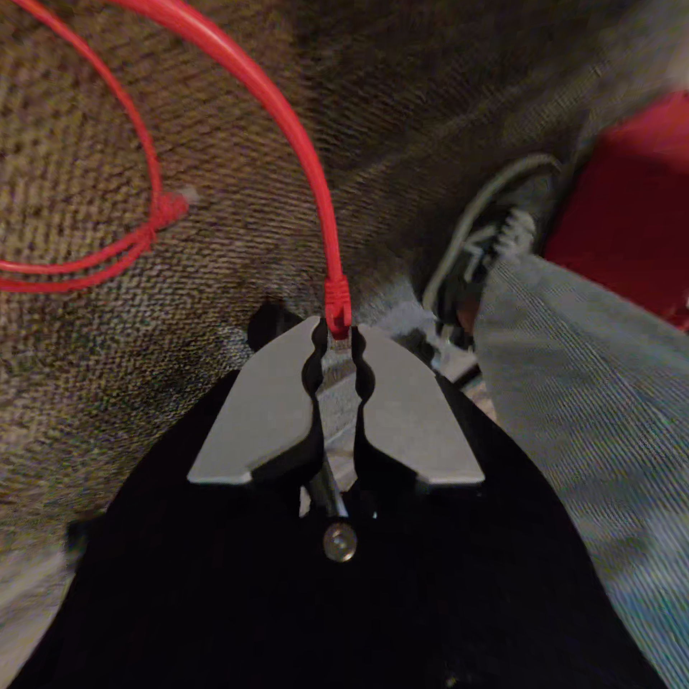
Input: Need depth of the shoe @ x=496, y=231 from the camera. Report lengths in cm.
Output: 43
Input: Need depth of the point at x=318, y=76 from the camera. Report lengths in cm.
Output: 25
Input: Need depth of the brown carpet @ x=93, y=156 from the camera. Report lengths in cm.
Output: 20
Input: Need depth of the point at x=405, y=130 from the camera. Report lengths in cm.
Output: 32
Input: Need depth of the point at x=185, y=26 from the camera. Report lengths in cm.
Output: 8
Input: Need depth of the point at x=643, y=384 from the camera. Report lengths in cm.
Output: 19
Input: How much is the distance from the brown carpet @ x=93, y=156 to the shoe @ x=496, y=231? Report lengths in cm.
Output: 46
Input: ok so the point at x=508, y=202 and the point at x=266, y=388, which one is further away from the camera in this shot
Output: point at x=508, y=202
